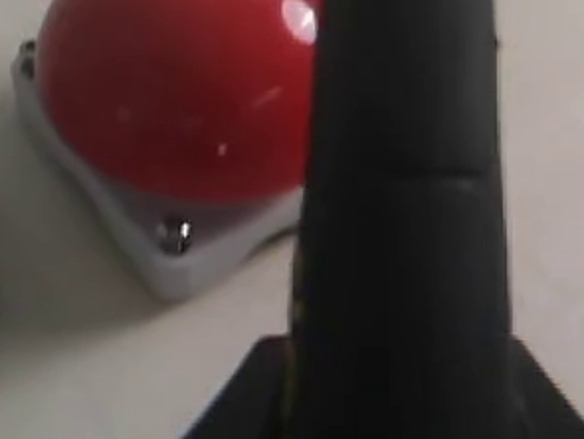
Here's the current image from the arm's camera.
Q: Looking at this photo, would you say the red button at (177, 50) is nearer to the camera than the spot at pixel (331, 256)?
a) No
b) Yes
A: a
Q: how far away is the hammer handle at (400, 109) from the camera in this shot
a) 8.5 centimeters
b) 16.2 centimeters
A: a
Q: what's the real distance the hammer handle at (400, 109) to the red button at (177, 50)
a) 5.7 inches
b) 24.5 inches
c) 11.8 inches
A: a
